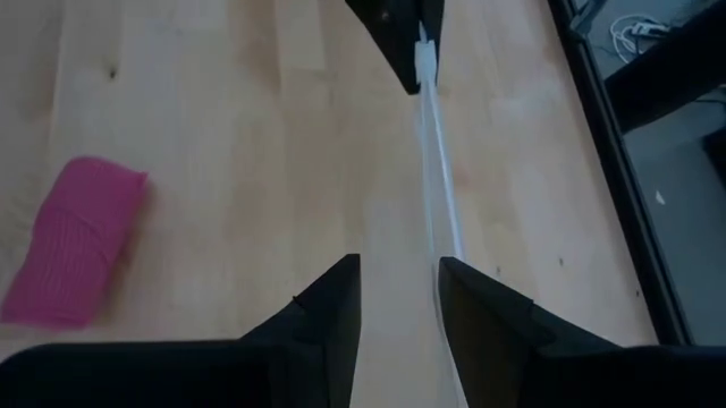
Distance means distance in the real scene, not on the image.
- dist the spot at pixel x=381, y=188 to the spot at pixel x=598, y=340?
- About 27.4 cm.
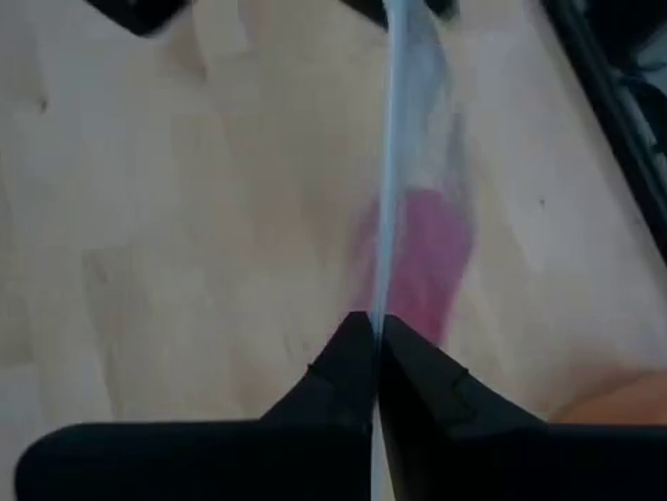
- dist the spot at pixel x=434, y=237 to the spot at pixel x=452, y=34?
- About 20.9 cm.
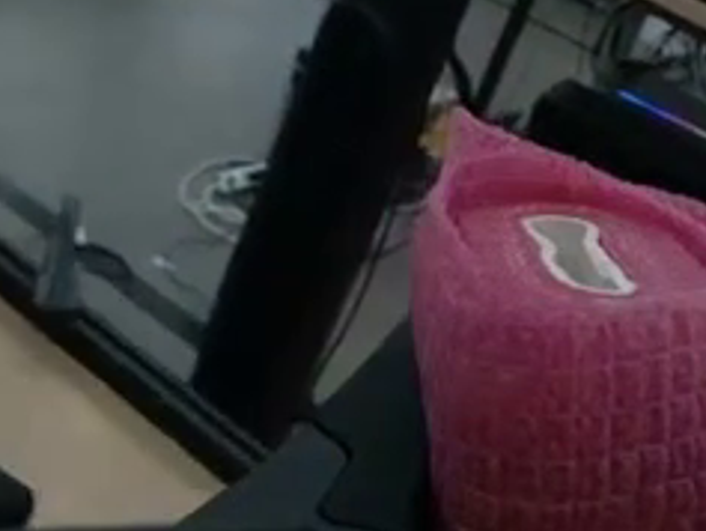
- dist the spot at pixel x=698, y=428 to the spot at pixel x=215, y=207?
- About 240.0 cm.
